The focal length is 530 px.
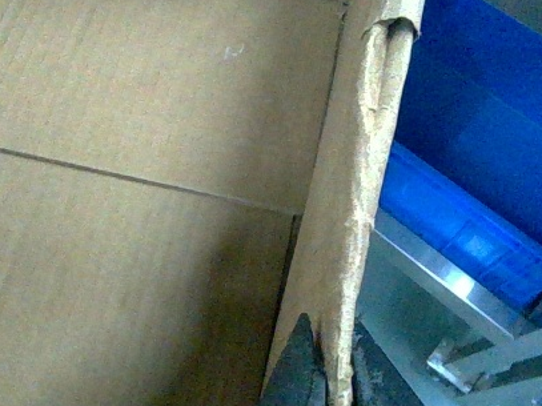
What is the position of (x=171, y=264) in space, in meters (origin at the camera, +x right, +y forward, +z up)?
(-0.048, 0.257, -0.030)

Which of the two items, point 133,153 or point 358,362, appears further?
point 133,153

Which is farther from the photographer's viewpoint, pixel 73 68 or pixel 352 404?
pixel 73 68

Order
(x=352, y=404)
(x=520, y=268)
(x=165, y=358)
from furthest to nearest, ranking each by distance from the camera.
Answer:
1. (x=520, y=268)
2. (x=165, y=358)
3. (x=352, y=404)

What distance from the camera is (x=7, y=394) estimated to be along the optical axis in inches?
9.01

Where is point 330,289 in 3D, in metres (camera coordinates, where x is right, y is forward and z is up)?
(0.010, 0.087, -0.014)

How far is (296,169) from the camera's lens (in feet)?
0.906

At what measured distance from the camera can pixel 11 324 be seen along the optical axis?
0.241m

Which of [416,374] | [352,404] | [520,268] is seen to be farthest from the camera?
[416,374]

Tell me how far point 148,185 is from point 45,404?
11.0cm

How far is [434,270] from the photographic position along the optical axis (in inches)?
29.21

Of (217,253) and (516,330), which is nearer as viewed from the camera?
(217,253)

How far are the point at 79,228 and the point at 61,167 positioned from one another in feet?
0.114

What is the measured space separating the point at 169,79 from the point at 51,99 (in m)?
0.063

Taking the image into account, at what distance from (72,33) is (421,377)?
97.7 cm

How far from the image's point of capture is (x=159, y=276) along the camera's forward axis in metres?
0.254

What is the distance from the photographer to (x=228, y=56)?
30.3 centimetres

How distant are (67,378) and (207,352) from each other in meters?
0.062

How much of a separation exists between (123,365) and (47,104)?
14.4 centimetres

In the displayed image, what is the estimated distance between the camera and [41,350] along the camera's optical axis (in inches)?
9.35

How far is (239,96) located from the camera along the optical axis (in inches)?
11.60

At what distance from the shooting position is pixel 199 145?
282mm

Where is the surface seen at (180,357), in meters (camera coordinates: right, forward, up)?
(-0.041, 0.240, -0.070)
